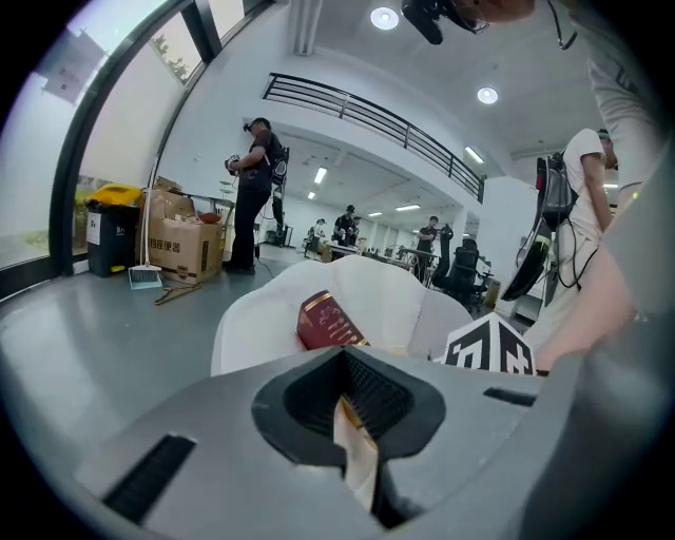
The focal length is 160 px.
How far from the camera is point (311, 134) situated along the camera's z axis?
2.416 metres

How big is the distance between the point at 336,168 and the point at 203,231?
4.069m

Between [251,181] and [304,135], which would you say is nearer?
[251,181]

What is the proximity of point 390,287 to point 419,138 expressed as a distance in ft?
14.094

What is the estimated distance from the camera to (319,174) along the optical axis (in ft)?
13.251

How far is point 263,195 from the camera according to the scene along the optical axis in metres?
1.438

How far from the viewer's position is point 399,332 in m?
0.591

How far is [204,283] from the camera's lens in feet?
3.635

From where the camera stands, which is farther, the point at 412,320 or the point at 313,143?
the point at 313,143

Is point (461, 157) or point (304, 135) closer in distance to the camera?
point (304, 135)

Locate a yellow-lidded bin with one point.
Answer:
[111, 228]

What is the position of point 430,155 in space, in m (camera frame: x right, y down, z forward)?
(2.334, -2.872, 3.192)

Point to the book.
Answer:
(329, 323)

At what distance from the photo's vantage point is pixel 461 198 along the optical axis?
3.490m

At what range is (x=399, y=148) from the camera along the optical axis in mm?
2765

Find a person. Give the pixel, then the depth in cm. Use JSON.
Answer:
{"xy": [257, 194], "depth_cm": 139.4}

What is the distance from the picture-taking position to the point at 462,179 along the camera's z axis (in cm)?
364.7

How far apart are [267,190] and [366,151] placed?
2286 millimetres

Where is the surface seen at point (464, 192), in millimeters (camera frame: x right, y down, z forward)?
(3490, -2120, 3480)

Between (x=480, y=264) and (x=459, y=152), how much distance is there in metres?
3.598
